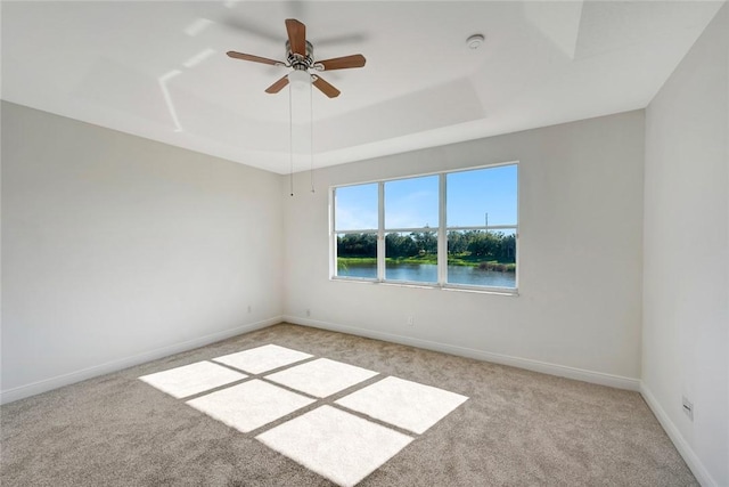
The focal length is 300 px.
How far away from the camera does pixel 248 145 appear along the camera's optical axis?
3.83m

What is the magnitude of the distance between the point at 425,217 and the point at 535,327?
1802 millimetres

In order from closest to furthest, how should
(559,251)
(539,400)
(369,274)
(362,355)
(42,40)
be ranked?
(42,40) < (539,400) < (559,251) < (362,355) < (369,274)

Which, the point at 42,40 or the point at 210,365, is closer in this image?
the point at 42,40

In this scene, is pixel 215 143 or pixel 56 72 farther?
pixel 215 143

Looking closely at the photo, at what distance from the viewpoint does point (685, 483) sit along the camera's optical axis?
1718mm

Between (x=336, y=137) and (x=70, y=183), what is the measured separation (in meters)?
2.77

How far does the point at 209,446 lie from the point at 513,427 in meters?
2.18

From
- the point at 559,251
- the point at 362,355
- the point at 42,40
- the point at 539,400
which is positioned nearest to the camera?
the point at 42,40

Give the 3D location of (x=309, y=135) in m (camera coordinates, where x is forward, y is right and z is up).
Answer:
(3.73, -0.69, 1.35)

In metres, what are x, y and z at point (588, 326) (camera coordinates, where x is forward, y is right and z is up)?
(2.96, 2.22, -0.82)

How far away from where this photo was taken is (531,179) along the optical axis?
10.6ft

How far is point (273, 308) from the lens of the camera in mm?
5105

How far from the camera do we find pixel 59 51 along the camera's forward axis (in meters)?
2.14

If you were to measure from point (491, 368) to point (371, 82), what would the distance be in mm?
3135

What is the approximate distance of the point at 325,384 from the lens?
9.61ft

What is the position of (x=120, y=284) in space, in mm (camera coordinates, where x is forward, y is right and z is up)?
(3311, -2705, -454)

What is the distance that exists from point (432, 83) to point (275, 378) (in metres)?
3.22

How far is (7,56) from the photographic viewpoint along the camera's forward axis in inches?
83.2

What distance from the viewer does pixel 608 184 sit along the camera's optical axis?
9.43ft

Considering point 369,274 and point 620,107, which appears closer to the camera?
point 620,107

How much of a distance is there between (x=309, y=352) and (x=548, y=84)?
3692mm

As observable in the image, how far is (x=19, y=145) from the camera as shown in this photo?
268cm
